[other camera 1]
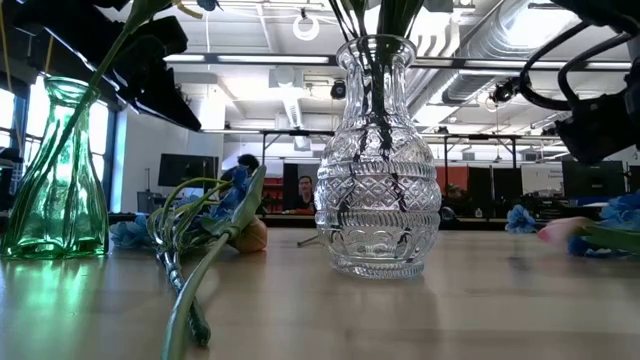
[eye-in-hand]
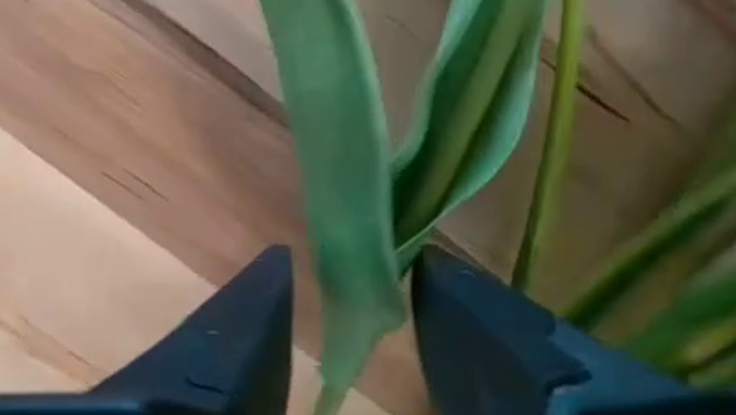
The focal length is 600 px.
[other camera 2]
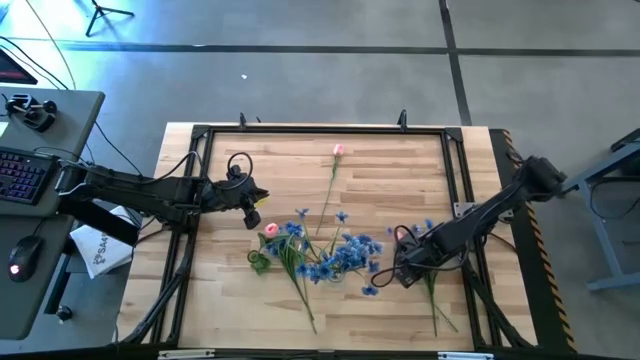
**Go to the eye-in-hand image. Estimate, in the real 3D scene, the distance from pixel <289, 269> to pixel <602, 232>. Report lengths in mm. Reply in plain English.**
Pixel <289, 269> and pixel <602, 232> sit about 69 mm from each other.

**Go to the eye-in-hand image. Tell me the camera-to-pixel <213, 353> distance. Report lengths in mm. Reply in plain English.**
The camera is separated from pixel <213, 353> by 65 mm.

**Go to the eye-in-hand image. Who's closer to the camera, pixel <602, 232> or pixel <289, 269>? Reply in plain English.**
Pixel <602, 232> and pixel <289, 269> differ in depth, and the closer of them is pixel <289, 269>.

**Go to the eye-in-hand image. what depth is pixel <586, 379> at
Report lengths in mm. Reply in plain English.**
From where the picture was taken, pixel <586, 379> is about 64 mm away.

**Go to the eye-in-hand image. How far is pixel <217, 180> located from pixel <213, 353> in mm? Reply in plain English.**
The vector from pixel <217, 180> to pixel <213, 353> has a length of 63 mm.

